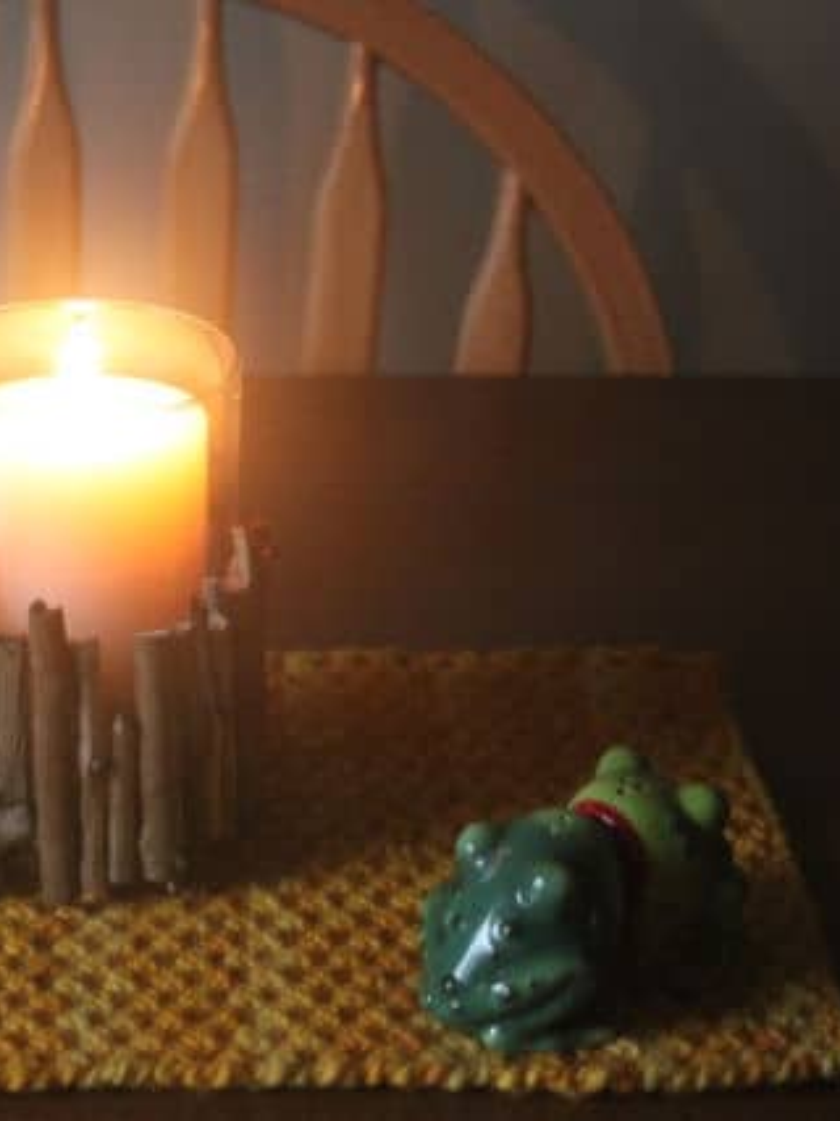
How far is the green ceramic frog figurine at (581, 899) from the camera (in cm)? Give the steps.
Opposite edges: (423, 903), (744, 903)
Real size ≈ 8.7 cm
Size in pixels = 744 - 423 = 321 px
Focal length ≈ 4030 px
Depth = focal length * real size / size in pixels = 4030 * 8.7 / 321 = 109.2 cm
